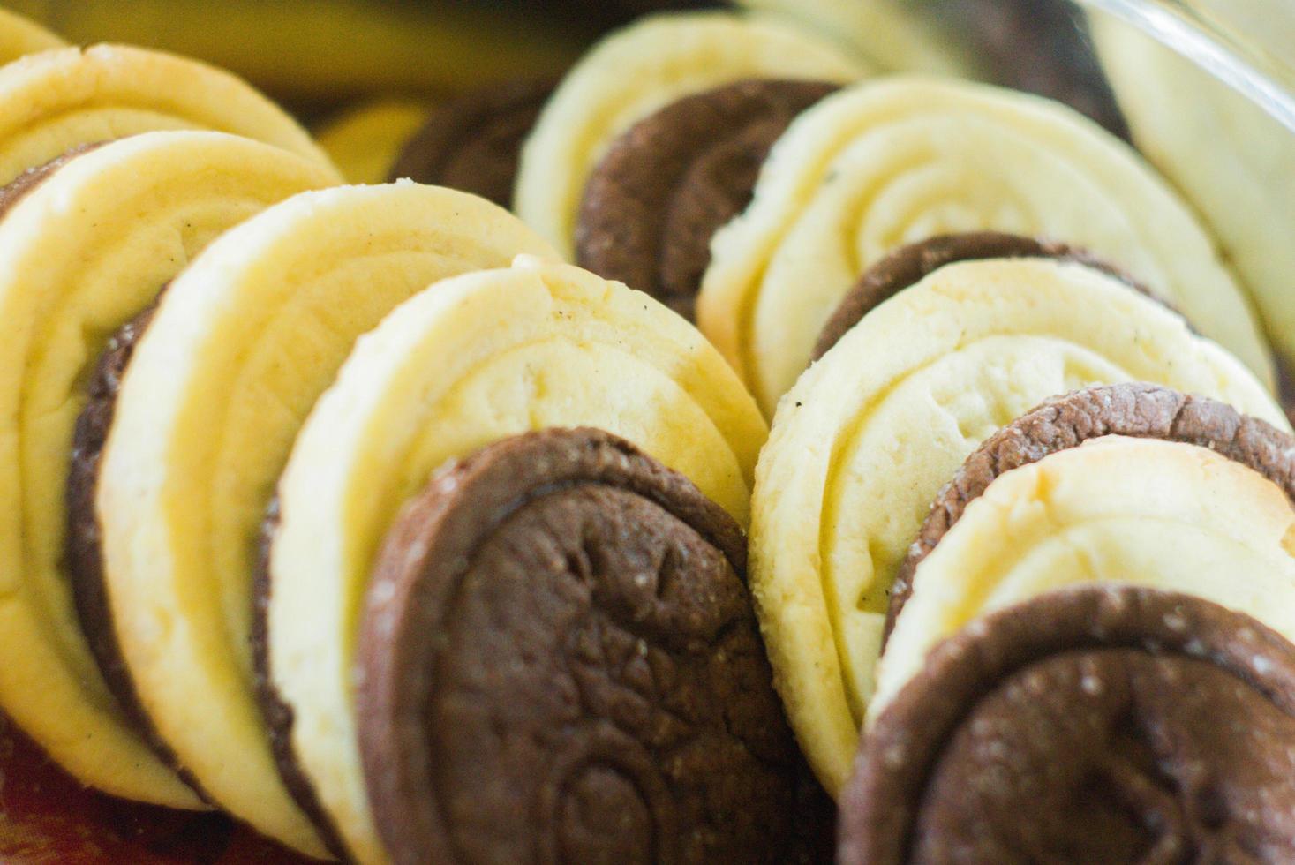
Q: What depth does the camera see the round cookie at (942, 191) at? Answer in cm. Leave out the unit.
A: 19.6
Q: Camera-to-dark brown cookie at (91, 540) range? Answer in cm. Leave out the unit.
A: 13.6
